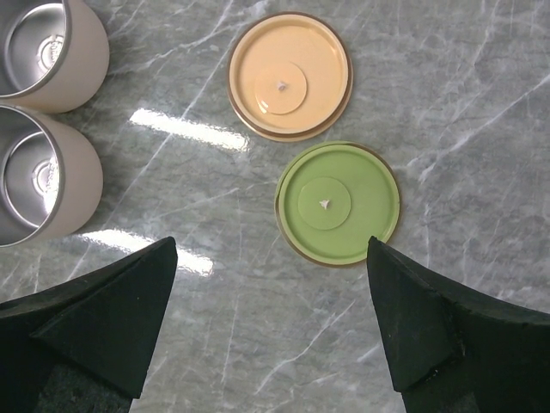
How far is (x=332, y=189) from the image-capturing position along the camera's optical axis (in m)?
0.301

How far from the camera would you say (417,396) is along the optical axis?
0.092 m

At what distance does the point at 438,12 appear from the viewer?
0.300m

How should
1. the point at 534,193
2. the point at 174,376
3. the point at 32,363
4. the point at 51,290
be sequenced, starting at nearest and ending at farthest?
the point at 32,363 → the point at 51,290 → the point at 534,193 → the point at 174,376

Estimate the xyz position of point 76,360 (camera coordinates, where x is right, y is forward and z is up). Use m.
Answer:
(-0.048, 0.079, -0.037)

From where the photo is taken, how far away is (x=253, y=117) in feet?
1.007

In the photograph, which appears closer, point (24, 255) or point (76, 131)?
point (76, 131)

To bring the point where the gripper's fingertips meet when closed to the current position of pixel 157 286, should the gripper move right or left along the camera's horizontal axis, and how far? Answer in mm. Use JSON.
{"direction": "left", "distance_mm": 42}

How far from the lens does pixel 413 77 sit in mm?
303

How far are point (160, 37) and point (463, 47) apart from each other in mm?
281

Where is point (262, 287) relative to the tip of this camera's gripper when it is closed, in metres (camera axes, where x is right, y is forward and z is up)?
(-0.012, 0.171, -0.060)

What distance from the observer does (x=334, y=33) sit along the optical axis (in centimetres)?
29.3

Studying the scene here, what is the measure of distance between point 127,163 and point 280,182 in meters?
0.151

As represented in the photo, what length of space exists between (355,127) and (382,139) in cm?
2.7

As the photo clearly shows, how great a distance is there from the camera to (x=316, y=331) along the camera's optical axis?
31.7 centimetres

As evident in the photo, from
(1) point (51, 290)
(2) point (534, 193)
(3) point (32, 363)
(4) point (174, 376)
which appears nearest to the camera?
(3) point (32, 363)

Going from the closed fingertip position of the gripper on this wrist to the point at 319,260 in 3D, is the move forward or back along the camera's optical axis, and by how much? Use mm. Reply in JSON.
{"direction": "forward", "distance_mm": 155}

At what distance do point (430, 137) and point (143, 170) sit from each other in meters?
0.271

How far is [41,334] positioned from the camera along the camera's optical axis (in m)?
0.067

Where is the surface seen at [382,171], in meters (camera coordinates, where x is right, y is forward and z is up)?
(0.089, 0.296, 0.029)

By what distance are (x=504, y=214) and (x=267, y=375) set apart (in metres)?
0.264

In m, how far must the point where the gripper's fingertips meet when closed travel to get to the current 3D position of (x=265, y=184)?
0.172

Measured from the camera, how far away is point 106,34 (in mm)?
317

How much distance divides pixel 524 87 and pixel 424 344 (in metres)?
0.308

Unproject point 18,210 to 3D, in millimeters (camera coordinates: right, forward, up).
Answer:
(-258, 328, -6)

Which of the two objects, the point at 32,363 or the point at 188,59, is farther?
the point at 188,59
